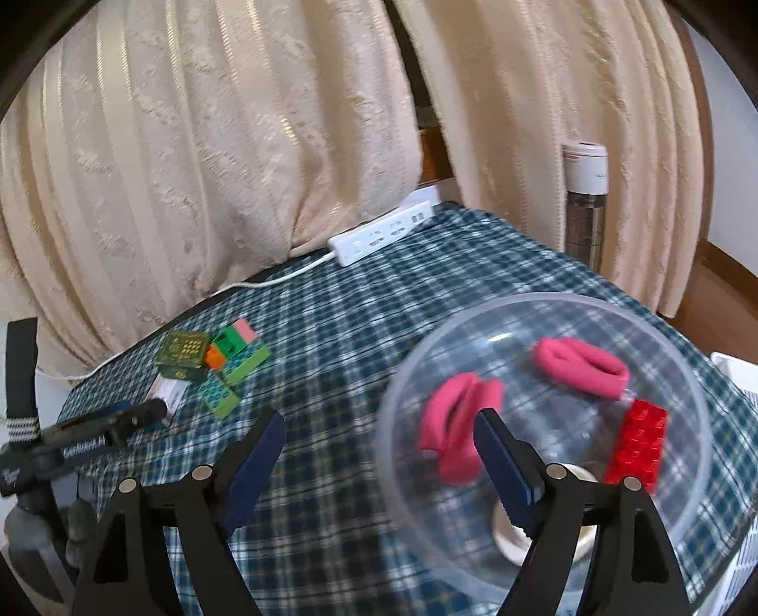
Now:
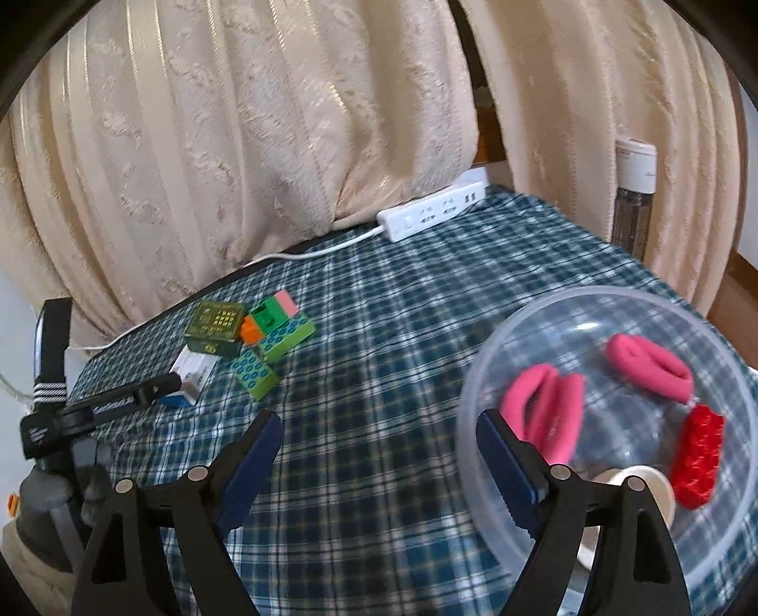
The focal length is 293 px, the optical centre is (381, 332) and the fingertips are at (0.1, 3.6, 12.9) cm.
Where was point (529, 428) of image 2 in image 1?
[449, 433]
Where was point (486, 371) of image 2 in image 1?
[409, 383]
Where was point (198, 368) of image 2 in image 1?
[170, 393]
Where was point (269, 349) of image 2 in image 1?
[230, 373]
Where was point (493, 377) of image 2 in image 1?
[421, 388]
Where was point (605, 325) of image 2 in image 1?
[538, 330]
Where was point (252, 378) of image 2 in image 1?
[216, 400]
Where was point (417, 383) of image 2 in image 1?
[354, 397]
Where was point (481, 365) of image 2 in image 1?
[401, 378]
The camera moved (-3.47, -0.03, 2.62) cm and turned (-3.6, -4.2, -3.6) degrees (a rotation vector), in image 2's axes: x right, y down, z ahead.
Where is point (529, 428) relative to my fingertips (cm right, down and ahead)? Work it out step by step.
Same point in image 1: (449, 433)
Lens distortion: too large to triangulate
Depth by eye ≈ 14.7 cm
Right of the camera ≈ 8.6 cm
Down from the camera ≈ 5.5 cm
Offset = (right, down, depth) - fingertips = (8.6, 5.5, 14.7) - (0.1, 3.6, 12.9) = (8.5, 1.9, 1.8) cm
Would the fingertips close on that exact spot? no
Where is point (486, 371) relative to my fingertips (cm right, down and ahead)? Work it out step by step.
Same point in image 1: (409, 383)
Lens distortion: too large to triangulate
Depth by eye ≈ 16.8 cm
Right of the camera ≈ 6.4 cm
Down from the camera ≈ 2.3 cm
Offset = (right, down, depth) - fingertips = (6.4, 2.3, 16.8) - (0.1, 3.6, 12.9) = (6.3, -1.3, 3.9) cm
Would the fingertips close on that exact spot? no
